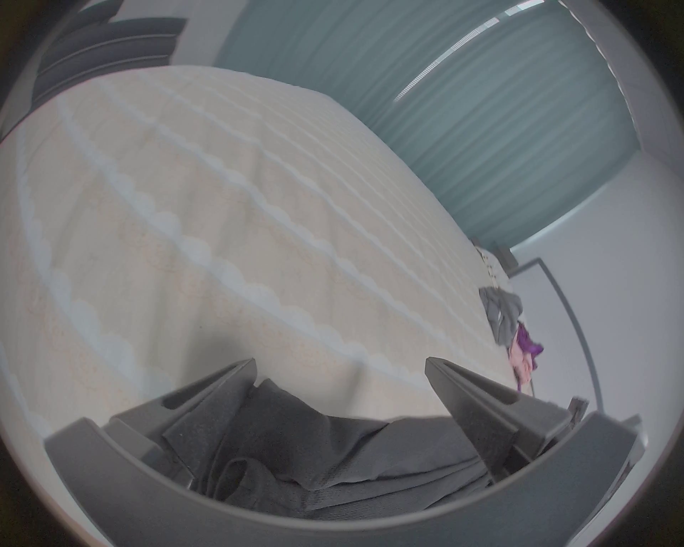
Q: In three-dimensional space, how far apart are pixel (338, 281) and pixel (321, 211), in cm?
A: 8.8 cm
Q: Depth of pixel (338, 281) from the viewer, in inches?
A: 6.8 in
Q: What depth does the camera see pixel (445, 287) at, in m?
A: 0.344 m
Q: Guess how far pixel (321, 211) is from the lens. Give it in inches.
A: 8.0 in
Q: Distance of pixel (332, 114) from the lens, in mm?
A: 546 mm
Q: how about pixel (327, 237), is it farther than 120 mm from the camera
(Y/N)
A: Y
